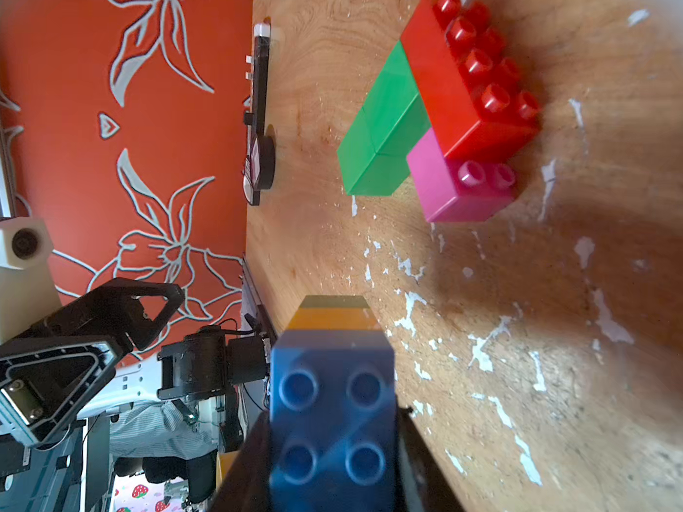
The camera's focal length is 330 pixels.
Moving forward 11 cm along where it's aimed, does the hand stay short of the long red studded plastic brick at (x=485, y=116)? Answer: No.
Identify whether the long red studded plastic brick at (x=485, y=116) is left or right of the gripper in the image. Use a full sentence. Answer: Aligning the TCP with the long red studded plastic brick at (x=485, y=116) requires a shift to the right.
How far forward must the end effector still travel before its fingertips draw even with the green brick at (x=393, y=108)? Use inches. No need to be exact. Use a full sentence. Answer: The approach-axis offset between the TCP and the green brick at (x=393, y=108) is 4 in.
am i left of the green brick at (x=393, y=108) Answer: Yes.
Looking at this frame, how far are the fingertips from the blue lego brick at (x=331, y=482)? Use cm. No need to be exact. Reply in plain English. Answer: Straight-line range from the fingertips to the blue lego brick at (x=331, y=482): 3 cm.
